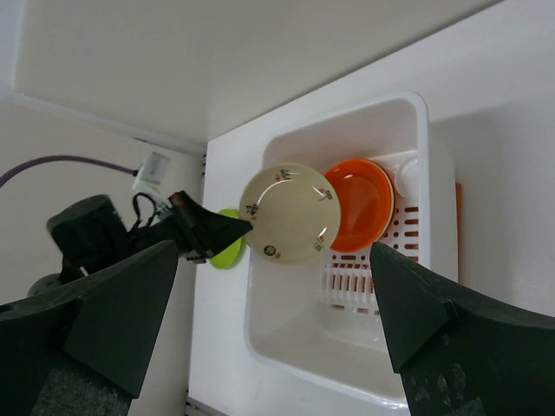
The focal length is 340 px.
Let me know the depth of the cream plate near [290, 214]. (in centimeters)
51.4
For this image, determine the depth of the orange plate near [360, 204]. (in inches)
21.3
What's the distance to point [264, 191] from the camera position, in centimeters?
51.5
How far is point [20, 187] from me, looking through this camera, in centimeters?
73.5
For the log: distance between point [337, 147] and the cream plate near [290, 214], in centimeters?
13.5
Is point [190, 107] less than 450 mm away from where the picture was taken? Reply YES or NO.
NO.
